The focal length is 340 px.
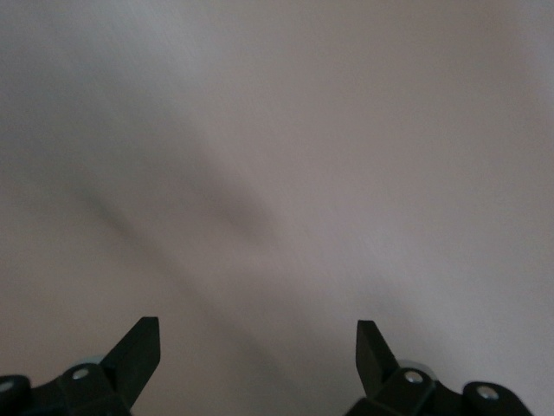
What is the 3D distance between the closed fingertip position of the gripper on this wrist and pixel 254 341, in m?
0.119

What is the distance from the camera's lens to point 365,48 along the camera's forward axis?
0.259 m

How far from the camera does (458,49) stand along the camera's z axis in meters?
0.265

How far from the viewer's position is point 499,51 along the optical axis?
0.878ft

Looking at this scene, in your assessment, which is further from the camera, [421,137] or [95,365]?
[421,137]

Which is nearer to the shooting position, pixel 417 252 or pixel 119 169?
pixel 119 169

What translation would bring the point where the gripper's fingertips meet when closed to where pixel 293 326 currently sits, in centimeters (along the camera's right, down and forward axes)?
(2.2, 3.2, 11.1)

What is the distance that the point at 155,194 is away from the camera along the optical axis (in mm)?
256

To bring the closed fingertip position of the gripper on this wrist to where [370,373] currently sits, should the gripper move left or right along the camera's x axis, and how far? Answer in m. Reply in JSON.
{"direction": "right", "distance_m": 0.045}

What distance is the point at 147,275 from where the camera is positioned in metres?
0.262

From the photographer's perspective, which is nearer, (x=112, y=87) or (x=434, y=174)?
(x=112, y=87)

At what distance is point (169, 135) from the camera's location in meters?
0.253

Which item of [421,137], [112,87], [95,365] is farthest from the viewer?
[421,137]

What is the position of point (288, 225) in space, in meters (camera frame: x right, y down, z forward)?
(0.007, 0.011, 0.267)

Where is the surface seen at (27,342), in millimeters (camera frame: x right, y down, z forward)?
(-196, 102, 258)

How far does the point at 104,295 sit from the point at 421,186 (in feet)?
0.878

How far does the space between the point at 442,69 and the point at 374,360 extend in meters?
0.241

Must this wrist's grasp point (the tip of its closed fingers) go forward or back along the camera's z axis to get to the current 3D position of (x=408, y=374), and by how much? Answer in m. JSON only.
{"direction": "back", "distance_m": 0.059}

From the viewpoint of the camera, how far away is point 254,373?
276mm

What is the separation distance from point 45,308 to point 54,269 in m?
0.032

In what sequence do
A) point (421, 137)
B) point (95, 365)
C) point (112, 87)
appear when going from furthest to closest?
point (421, 137)
point (112, 87)
point (95, 365)

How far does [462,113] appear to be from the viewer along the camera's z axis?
0.886 feet

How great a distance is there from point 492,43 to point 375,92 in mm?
104

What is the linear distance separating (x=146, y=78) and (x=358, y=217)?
194mm

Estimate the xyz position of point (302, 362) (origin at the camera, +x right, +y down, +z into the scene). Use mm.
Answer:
(19, 126, 279)

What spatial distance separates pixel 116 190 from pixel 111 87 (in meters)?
0.076

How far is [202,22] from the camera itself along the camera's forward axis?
24.7 cm
